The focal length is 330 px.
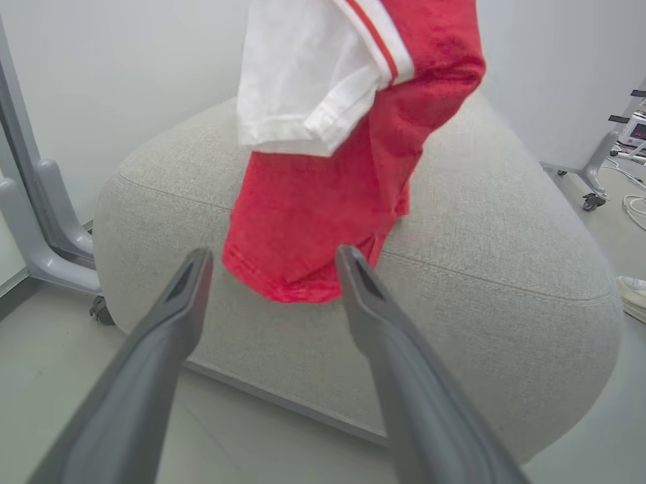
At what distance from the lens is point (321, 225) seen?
0.251m

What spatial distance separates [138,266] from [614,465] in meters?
0.724

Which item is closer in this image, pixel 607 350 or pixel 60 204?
pixel 607 350

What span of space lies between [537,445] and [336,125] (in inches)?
14.16

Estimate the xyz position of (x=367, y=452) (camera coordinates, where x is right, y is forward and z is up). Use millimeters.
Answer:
(63, 473, -295)

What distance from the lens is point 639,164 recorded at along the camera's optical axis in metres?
1.613

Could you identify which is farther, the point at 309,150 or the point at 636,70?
the point at 636,70

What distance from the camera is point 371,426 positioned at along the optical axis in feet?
1.242

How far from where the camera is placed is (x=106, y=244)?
0.348 metres

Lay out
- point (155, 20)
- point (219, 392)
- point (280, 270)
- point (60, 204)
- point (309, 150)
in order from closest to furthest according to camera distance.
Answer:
point (309, 150) < point (280, 270) < point (219, 392) < point (60, 204) < point (155, 20)

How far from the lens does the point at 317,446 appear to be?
470 mm

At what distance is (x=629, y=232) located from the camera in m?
1.149

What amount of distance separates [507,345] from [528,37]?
123.0 cm

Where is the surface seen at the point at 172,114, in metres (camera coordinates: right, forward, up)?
(-0.403, 0.836, 0.345)

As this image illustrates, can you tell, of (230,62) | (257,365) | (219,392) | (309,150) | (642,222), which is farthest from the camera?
(642,222)

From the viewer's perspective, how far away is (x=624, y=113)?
1.206 metres

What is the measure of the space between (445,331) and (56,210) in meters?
0.664

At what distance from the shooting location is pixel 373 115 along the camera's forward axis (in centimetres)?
19.7

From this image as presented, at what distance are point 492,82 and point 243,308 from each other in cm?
125.0

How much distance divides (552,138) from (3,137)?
161.6 cm

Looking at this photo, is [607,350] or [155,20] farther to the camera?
[155,20]

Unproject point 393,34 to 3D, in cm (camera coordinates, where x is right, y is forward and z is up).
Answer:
(3.6, 16.8, 10.6)

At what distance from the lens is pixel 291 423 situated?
48.7 cm
